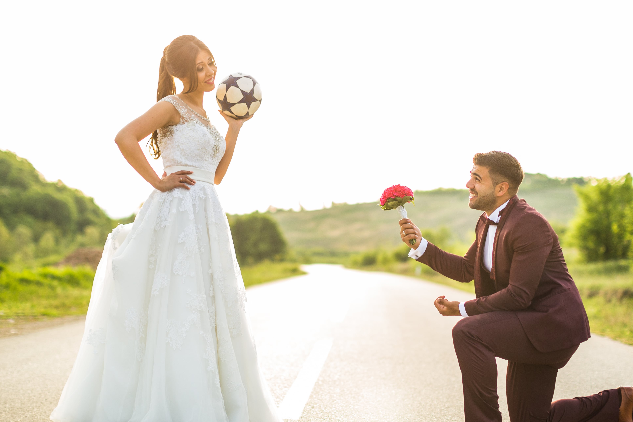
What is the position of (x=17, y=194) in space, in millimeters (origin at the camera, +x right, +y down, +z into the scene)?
(-19467, -1080, 32498)

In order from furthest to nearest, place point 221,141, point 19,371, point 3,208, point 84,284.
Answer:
point 3,208 > point 84,284 > point 19,371 > point 221,141

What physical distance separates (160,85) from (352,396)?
294cm

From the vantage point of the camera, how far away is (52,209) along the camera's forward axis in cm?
3703

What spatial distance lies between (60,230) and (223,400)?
39.7 meters

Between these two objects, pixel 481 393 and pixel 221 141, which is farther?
pixel 221 141

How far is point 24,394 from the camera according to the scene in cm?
388

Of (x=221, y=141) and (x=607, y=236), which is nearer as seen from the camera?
(x=221, y=141)

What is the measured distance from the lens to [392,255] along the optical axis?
241ft

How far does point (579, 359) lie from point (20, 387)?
231 inches

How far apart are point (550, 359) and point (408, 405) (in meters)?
1.37

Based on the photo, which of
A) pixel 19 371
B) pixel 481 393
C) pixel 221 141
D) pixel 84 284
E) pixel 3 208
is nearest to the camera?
pixel 481 393

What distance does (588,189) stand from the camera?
33.4m

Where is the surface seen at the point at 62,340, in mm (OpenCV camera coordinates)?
(-3331, 1704, 6525)

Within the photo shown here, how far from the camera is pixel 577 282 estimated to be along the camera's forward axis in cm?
1871

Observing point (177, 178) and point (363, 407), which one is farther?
point (363, 407)

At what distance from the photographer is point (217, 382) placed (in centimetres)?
287

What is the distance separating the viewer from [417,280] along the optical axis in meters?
28.4

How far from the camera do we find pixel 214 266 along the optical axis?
10.2 feet

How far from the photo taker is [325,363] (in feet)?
18.2

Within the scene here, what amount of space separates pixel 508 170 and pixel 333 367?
3169 mm

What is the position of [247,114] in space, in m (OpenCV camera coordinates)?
(-0.48, -0.67, 3.40)

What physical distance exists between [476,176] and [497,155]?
197mm
